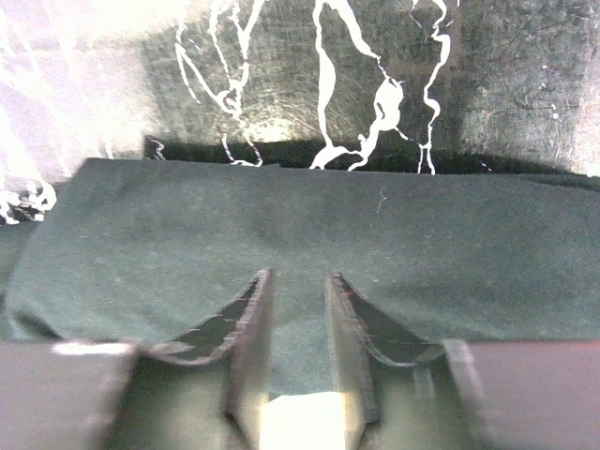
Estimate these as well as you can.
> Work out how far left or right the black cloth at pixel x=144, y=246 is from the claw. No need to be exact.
left 7 centimeters
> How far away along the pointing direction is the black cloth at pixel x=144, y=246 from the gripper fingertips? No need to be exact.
2 centimeters
